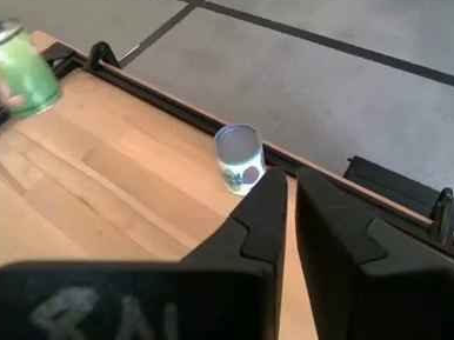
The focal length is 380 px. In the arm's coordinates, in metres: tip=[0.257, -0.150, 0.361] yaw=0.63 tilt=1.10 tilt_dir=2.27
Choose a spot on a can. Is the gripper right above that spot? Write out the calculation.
Can: pixel (238, 145)
Spot straight below the gripper: below the picture
Gap right in the picture: about -0.068 m
Gap up in the picture: about 0.254 m
Picture right, in the arm's axes = (cos(yaw), sin(yaw)) = (cos(0.63), sin(0.63)) = (0.808, 0.589)
Picture up, in the arm's axes = (-sin(yaw), cos(yaw)) = (-0.589, 0.808)
Move = gap right * picture right + gap up * picture up = -0.068 * (0.808, 0.589) + 0.254 * (-0.589, 0.808) = (-0.205, 0.165) m
Target = tip + move = (0.257, -0.150) + (-0.205, 0.165) = (0.052, 0.015) m
Length of the move = sqrt((-0.205)^2 + 0.165^2) = 0.263 m
Lined up (within 0.02 m)? 0.263 >= 0.02, so no
